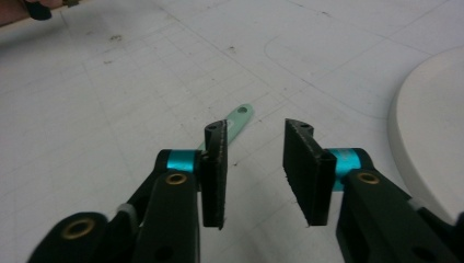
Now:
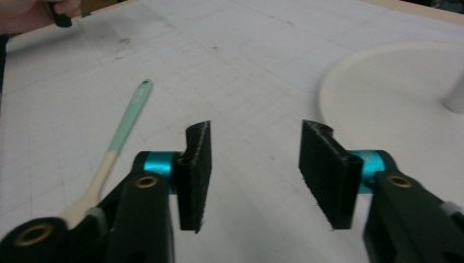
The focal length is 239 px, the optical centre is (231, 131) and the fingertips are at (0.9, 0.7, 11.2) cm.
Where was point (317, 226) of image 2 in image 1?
out of view
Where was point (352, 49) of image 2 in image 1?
[421, 51]
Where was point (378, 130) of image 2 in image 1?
out of view
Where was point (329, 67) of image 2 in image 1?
[394, 76]
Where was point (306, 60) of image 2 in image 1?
[359, 67]
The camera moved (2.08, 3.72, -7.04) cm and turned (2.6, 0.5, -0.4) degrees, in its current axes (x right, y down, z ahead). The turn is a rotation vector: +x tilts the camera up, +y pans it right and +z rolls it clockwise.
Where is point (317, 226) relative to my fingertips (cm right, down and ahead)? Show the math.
In image 1: out of view, so can't triangulate
Estimated depth: about 14.7 cm
Right of the camera = (x - centre x) * depth / focal length = (317 - 231) * 14.7 / 239 = 5.3 cm
Down from the camera = (y - centre y) * depth / focal length = (226 - 131) * 14.7 / 239 = 5.8 cm
From the fingertips = (right, down, depth) - fingertips = (5.3, 5.8, 14.7) - (0.9, 0.7, 11.2) = (4.4, 5.1, 3.5) cm
Between the fingers? no
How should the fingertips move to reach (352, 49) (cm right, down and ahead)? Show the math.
In image 1: (421, 51)
Lens distortion: small
With the camera's turn undone = (421, 51) rotated by (-2.6, -0.5, 0.4) degrees = (416, 65)
Parallax in x = 416 - 352 = 64 px
Pixels from centre = 416 - 231 = 185 px
Depth = (focal length * move right - pixels from centre * move ahead) / parallax = (239 * 2.08 - 185 * (-7.04)) / 64 = (497.12 - (-1302.4)) / 64 = 1799.52 / 64 = 28.1 cm
Right of the camera: about 14.4 cm
Down from the camera: about -9.7 cm
From the fingertips = (right, down, depth) - fingertips = (14.4, -9.7, 28.1) - (0.9, 0.7, 11.2) = (13.5, -10.4, 16.9) cm
Between the fingers? no
